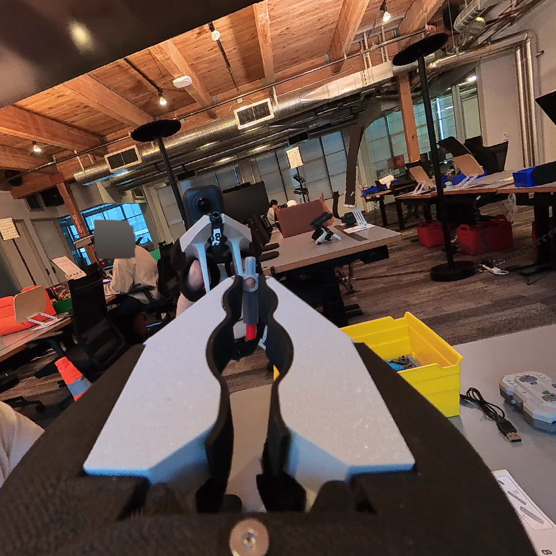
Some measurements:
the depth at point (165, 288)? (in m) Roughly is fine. roughly 3.57 m
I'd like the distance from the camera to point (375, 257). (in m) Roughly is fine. roughly 1.90 m
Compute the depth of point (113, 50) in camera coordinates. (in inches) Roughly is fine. roughly 102 in
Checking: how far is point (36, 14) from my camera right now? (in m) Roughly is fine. roughly 2.51 m
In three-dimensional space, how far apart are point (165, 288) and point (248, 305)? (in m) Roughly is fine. roughly 3.64 m
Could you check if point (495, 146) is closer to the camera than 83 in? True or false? false
